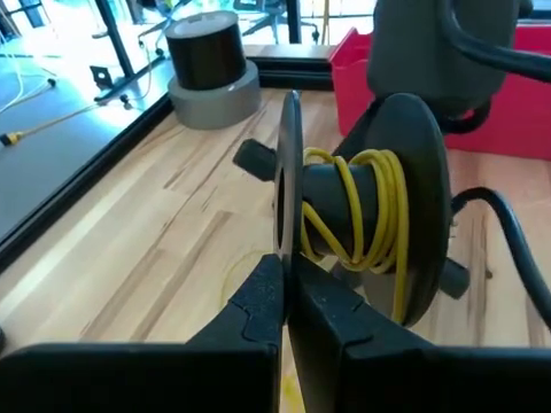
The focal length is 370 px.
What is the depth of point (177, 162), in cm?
48.9
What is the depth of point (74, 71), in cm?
308.0
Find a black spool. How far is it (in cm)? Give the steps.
Pixel: (203, 36)
Edge pixels: (172, 58), (241, 44)
Apparent size = √((241 - 172)² + (58 - 44)²) = 70 px
Real size ≈ 9.5 cm
Distance from the camera = focal length × real size / apparent size = 370 × 9.5 / 70 = 50.2 cm
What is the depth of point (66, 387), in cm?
3.5
